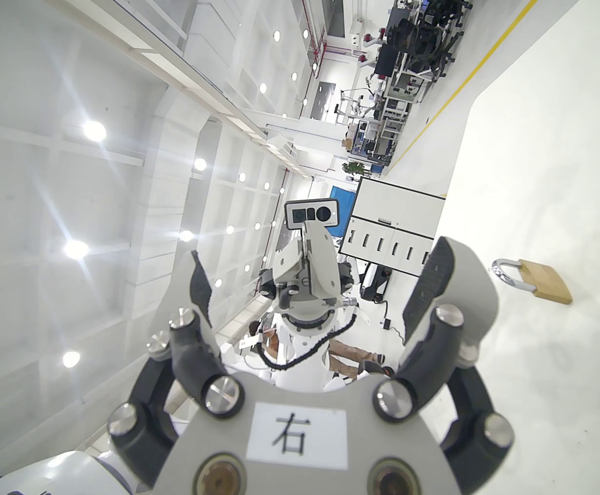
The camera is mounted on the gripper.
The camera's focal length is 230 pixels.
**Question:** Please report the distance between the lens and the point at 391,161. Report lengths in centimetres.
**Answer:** 563.7

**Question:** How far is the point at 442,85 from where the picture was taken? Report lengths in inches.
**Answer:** 135.9

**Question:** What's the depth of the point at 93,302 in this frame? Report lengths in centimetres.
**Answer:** 304.2

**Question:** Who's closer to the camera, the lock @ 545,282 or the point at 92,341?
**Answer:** lock @ 545,282

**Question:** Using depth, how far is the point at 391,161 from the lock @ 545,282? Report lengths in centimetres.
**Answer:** 622.5

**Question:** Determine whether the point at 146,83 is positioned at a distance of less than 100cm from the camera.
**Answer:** no

